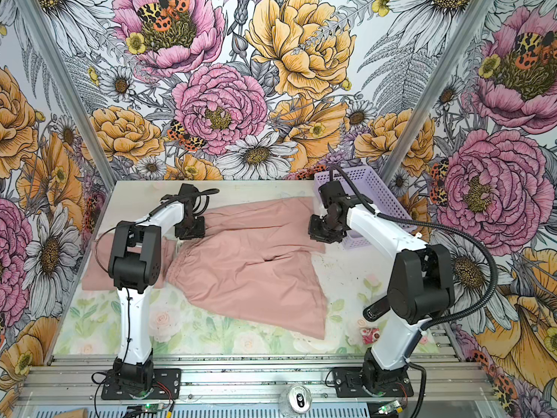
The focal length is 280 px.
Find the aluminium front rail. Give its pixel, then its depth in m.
(60, 382), 0.759 m
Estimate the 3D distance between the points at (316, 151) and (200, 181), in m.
0.51
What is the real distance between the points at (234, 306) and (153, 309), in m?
0.26
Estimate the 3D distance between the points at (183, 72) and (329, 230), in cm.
67.3
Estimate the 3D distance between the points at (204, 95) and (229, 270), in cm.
60.2
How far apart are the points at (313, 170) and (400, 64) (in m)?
0.48
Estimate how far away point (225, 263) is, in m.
0.96
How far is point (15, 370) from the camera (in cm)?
72.9
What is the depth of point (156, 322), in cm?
86.0
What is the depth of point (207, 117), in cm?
104.4
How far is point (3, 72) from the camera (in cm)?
69.1
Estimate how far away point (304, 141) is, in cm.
112.2
